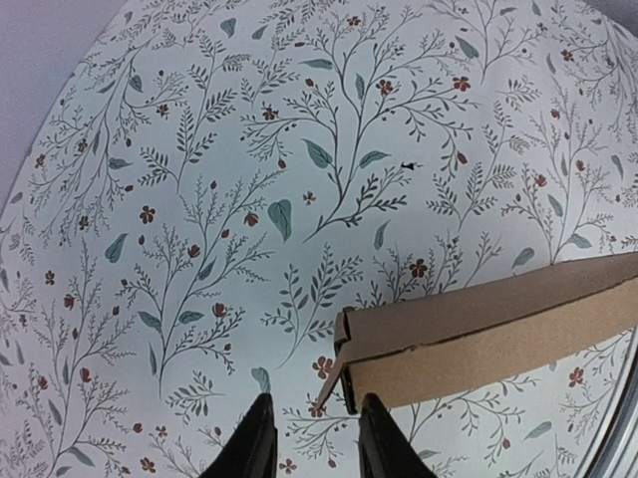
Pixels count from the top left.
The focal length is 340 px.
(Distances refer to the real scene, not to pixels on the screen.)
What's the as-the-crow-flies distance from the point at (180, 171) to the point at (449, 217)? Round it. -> 0.23 metres.
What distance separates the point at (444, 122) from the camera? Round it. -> 0.27 metres.
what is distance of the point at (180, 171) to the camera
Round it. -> 0.28 metres.
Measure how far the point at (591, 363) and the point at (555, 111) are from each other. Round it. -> 0.25 metres.
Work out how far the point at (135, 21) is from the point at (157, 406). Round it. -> 0.44 metres.
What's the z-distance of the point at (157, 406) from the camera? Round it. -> 0.25 metres.
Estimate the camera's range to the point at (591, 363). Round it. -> 0.22 metres.
